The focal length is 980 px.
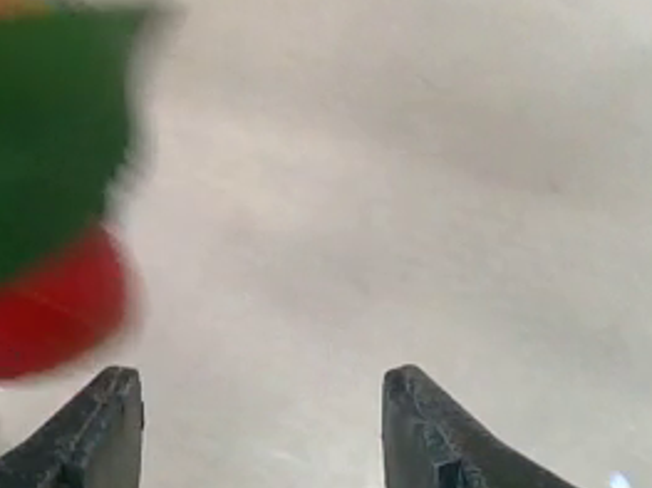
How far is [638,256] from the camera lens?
259 mm

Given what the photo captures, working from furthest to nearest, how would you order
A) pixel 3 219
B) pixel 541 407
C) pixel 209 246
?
pixel 209 246 → pixel 541 407 → pixel 3 219

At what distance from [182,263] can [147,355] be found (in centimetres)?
3.4

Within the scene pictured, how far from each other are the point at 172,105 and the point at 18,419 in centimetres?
13.1

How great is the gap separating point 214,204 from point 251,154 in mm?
21

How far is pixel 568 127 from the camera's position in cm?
27.0

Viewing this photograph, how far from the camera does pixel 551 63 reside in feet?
0.900

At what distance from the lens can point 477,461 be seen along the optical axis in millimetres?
103

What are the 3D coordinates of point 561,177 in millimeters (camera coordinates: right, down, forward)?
(64, -18, 270)

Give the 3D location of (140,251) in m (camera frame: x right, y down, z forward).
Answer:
(-0.065, 0.003, 0.335)

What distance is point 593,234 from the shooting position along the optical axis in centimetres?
26.5

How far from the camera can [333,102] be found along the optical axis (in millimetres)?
305

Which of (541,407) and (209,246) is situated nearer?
(541,407)

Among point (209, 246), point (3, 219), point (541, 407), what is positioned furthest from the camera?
point (209, 246)

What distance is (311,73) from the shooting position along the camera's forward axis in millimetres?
309

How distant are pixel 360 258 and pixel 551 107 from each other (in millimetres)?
70

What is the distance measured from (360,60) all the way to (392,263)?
63 millimetres

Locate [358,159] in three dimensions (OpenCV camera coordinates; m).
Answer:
(0.009, -0.025, 0.299)

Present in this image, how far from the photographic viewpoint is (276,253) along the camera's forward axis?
31.0cm

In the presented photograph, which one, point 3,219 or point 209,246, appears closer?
point 3,219

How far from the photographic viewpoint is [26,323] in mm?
135

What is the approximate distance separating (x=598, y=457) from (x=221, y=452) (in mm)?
119

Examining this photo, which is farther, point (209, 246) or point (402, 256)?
point (209, 246)
